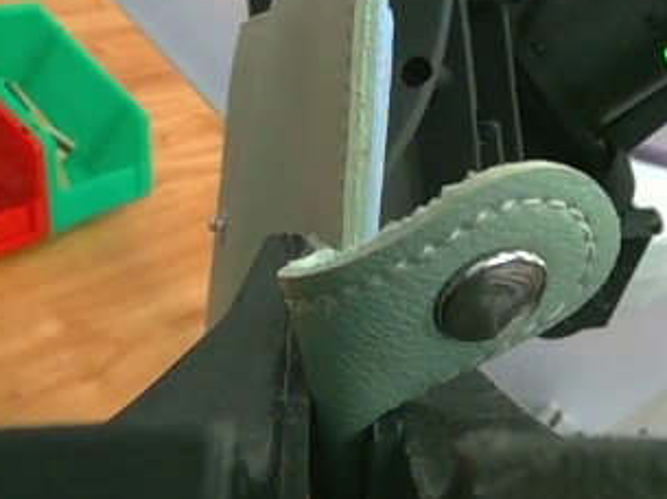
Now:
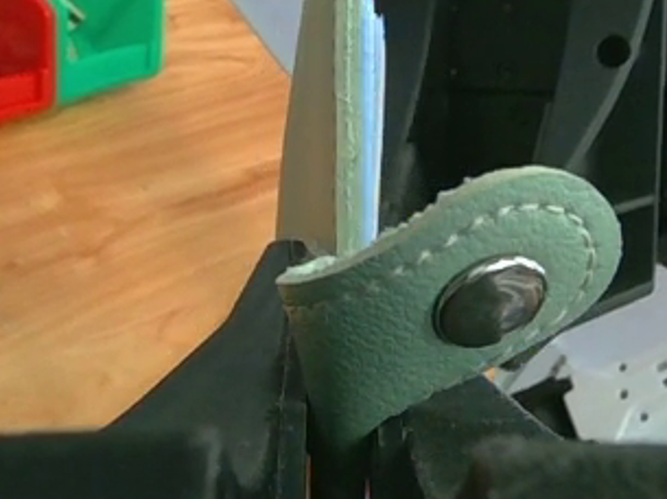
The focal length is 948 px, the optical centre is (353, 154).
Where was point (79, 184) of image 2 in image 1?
[79, 309]
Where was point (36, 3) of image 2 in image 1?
[24, 138]
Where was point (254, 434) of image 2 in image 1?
on the gripper
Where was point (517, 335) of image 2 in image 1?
on the gripper
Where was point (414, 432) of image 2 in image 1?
on the gripper
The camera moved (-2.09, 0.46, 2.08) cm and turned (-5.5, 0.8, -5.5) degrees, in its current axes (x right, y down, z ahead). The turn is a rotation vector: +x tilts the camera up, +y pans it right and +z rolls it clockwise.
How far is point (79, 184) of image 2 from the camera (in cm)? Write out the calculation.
Match in image 1: (79, 309)
Lens distortion: small
Corrected for the turn = (79, 309) rotated by (5.5, -0.8, 5.5) degrees = (58, 190)
Shift in x = 58 - 79 = -21 px
Pixels from centre = 58 - 353 = -295 px
Depth = (focal length * move right - pixels from centre * move ahead) / shift = (948 * (-2.09) - (-295) * 2.08) / (-21) = (-1981.32 - (-613.6)) / (-21) = -1367.72 / (-21) = 65.1 cm
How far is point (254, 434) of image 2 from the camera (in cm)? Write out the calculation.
Match in image 1: it moves with the camera, so can't triangulate
Depth ≈ 7.7 cm
